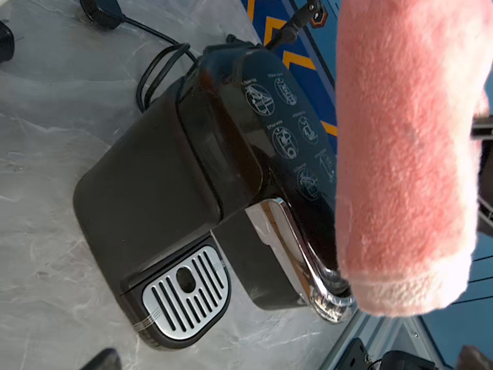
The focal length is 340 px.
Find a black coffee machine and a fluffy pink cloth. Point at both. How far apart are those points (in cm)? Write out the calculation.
Black coffee machine: pixel (215, 178), depth: about 22.9 cm
Fluffy pink cloth: pixel (419, 30), depth: about 12.7 cm
Offset in the image plane: about 11.2 cm
Depth offset = 22.9 - 12.7 = 10.2 cm
Distance = sqrt(offset in the image plane^2 + depth offset^2) = sqrt(11.2^2 + 10.2^2) = 15.1 cm
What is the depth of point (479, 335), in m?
0.682
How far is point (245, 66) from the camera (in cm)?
23.4
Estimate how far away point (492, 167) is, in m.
0.189
